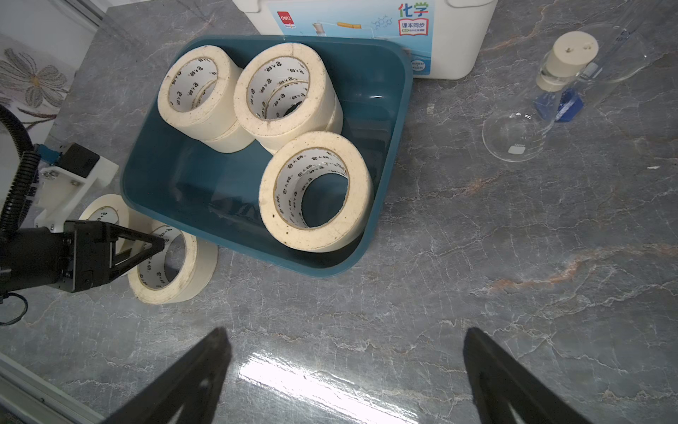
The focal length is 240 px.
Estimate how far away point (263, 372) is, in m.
0.28
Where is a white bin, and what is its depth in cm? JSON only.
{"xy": [439, 30], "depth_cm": 23.5}
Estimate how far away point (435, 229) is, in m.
0.27
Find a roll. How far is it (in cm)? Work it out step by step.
Position in the image: (319, 153)
Endpoints: (316, 131), (316, 251)
Apparent span = 251 - 131 = 120 px
True span ≈ 11.5 cm
Distance from the camera = focal length * true span / apparent span = 240 * 11.5 / 120 = 23.0 cm
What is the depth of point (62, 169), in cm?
26.7
